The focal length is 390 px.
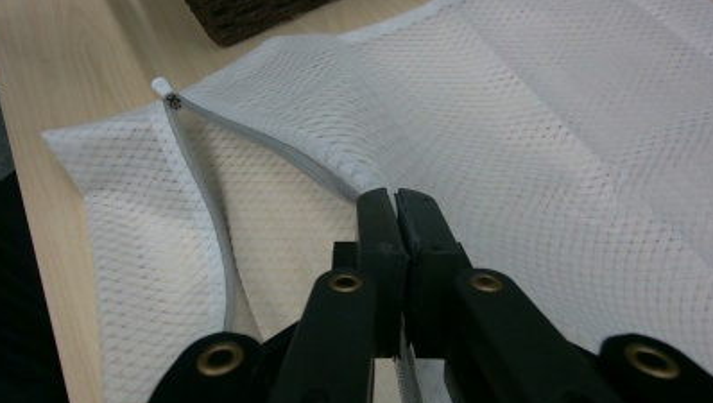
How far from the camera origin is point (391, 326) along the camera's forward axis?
0.271 ft

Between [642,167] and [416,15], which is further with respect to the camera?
[416,15]

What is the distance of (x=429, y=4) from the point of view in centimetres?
31.0

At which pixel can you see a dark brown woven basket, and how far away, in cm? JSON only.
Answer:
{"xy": [255, 4], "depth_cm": 28.4}

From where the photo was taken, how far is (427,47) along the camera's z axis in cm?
29.2

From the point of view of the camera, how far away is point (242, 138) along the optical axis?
0.255 metres

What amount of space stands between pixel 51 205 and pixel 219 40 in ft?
0.526

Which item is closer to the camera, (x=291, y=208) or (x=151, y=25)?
(x=291, y=208)

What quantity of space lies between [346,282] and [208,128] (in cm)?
22.0

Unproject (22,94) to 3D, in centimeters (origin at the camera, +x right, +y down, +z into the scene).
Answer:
(-24.8, -8.0, 28.7)

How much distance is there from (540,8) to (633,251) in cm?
20.3

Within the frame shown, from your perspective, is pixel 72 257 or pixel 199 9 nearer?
pixel 72 257

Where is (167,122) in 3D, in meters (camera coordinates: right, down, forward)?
(-0.113, -0.047, 0.231)

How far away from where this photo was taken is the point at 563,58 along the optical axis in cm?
28.3

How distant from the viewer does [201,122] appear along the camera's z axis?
0.261m

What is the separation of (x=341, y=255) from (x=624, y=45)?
1.009 ft

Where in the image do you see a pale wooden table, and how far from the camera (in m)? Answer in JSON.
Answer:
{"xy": [77, 63], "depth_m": 0.299}

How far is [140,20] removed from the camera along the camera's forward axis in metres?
0.318

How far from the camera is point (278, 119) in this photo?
20.5 centimetres

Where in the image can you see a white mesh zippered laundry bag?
(552, 135)
